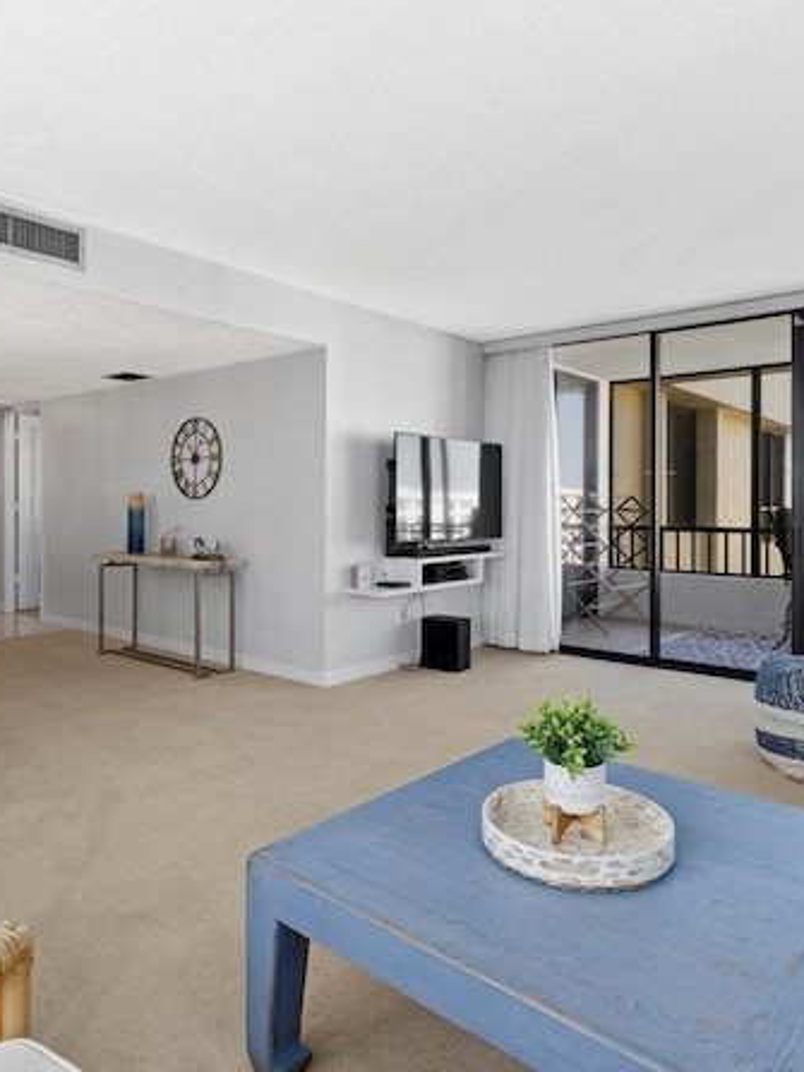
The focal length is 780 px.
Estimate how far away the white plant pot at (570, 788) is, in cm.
164.3
